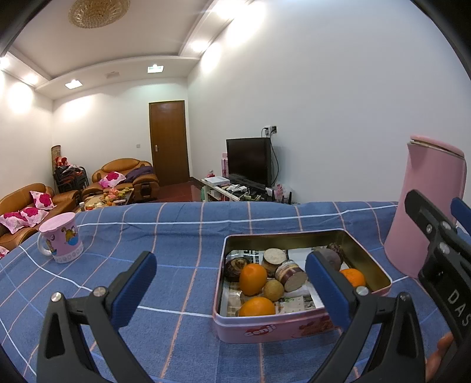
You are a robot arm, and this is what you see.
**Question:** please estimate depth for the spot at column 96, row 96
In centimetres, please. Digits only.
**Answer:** 282.6

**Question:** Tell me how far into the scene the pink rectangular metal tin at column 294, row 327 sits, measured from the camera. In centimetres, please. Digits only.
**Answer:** 12.7

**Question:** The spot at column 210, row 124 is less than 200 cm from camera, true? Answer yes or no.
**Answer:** no

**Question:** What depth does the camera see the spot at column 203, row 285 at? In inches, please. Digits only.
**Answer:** 9.1

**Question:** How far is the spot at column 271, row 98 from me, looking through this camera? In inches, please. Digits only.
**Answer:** 58.4

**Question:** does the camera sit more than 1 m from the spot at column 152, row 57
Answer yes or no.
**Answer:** yes

